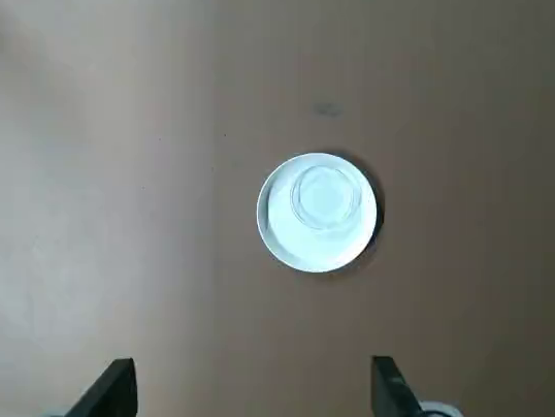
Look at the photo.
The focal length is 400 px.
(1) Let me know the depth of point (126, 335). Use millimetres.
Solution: 662mm
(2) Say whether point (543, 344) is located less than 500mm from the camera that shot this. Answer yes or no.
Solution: no
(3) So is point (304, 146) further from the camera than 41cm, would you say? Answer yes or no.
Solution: yes
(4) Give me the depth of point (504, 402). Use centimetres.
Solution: 64.6cm
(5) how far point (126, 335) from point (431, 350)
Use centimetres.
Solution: 50.7cm
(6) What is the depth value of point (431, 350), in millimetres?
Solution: 645mm
